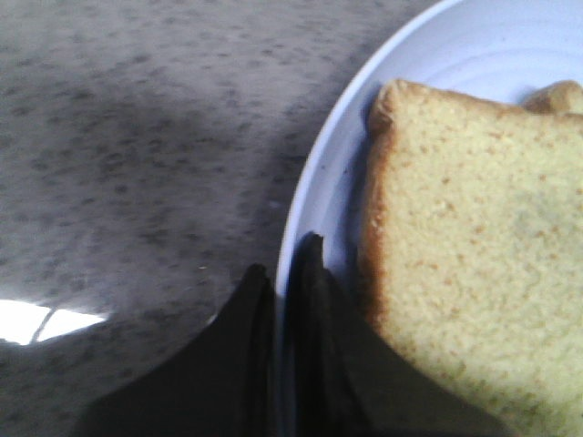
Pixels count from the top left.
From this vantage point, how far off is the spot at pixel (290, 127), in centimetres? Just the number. 14.7
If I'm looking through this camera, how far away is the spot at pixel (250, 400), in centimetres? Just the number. 6.5
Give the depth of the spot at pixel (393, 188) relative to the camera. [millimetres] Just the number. 139
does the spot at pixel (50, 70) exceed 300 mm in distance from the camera No
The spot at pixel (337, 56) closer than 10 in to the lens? Yes
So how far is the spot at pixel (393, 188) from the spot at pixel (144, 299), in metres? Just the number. 0.081
